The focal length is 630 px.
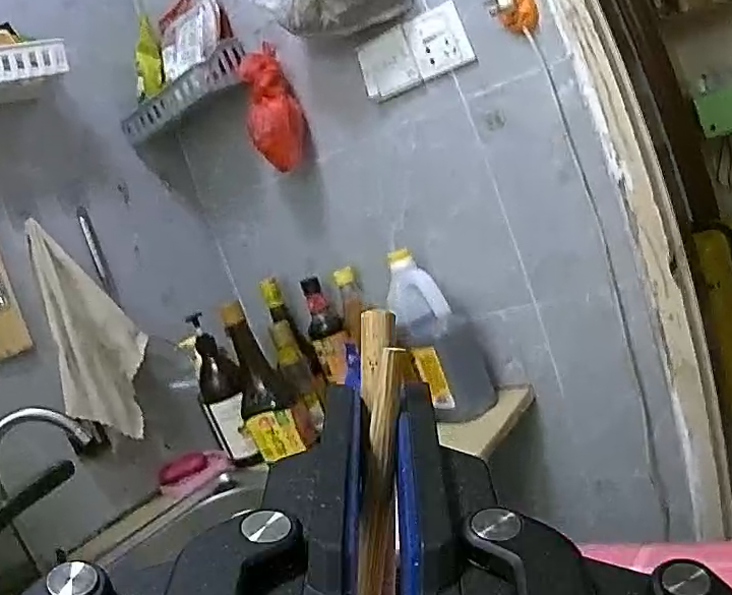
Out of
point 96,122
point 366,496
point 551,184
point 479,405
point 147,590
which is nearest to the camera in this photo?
point 147,590

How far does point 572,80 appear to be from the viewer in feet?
2.347

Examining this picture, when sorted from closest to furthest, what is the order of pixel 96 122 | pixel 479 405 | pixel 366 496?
pixel 366 496 → pixel 479 405 → pixel 96 122

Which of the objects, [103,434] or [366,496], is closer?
[366,496]

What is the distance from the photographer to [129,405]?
36.35 inches

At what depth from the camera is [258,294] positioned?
116.8cm

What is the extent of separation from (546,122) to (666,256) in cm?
23.2

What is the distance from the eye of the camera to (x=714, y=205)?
67.56 inches

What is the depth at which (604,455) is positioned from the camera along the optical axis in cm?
86.0

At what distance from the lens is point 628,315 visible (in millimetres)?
778

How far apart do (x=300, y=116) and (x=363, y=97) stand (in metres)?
0.111

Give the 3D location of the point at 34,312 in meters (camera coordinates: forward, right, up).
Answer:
(0.878, -0.516, -0.032)

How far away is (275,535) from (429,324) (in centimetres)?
77.8

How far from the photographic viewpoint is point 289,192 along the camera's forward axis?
1033mm

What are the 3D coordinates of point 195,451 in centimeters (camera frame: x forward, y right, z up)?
(104.5, -29.5, -27.1)

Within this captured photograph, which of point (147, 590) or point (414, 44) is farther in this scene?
point (414, 44)

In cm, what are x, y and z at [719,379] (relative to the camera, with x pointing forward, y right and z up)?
(81.3, 51.9, -13.1)

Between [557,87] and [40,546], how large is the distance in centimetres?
91.9

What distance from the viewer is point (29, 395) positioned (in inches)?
33.56

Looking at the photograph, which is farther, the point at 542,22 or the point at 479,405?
the point at 479,405

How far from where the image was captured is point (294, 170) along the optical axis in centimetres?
101.0

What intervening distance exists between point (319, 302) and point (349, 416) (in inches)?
35.74

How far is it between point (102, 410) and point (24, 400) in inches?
4.94
